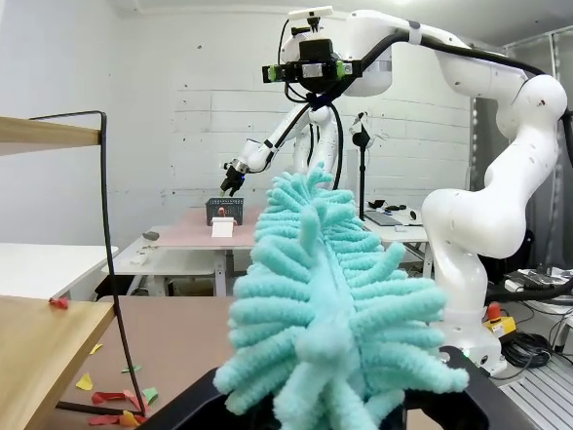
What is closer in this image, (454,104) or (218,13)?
(218,13)

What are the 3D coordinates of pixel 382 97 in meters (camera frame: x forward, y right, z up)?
(3.274, 0.944, 1.160)

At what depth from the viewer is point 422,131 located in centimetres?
340.6

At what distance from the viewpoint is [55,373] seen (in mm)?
205

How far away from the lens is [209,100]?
10.119 ft

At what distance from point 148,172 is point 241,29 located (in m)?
1.60

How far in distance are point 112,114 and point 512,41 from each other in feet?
13.40

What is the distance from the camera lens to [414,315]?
83 mm

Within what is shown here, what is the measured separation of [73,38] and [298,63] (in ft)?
7.72

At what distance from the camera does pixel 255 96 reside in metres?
3.13

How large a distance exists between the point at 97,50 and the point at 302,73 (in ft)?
9.05

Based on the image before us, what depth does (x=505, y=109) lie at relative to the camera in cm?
62.2

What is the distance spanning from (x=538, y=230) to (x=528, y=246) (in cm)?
29.9

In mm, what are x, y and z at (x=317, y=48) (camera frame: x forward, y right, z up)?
(529, 49, 271)

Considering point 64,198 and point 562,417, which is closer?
point 562,417

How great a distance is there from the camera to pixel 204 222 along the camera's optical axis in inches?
82.25

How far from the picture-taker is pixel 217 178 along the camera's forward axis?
322.8cm

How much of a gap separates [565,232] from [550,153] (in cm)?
257.7

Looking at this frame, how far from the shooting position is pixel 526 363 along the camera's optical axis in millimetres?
637

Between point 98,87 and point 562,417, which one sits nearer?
point 562,417

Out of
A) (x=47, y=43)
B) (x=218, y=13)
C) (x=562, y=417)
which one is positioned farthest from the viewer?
(x=218, y=13)

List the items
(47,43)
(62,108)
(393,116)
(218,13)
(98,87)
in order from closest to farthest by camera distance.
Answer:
1. (47,43)
2. (62,108)
3. (98,87)
4. (218,13)
5. (393,116)

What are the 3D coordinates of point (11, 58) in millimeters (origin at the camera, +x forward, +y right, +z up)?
(1310, -1456, 830)
